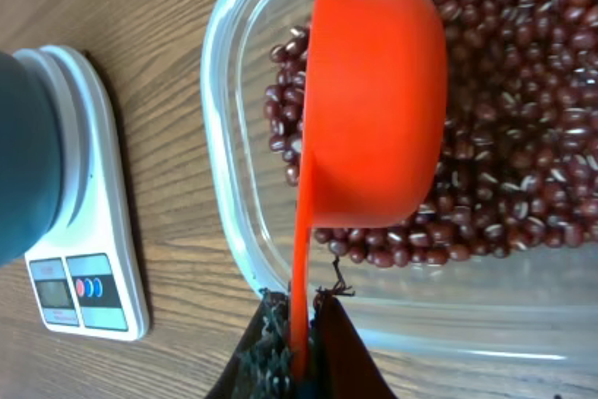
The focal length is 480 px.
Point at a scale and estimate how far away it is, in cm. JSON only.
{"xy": [81, 262], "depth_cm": 34.0}
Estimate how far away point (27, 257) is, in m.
0.402
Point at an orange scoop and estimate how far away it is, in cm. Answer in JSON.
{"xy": [377, 50], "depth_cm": 9.9}
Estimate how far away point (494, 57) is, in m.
0.139
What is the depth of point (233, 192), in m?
0.155
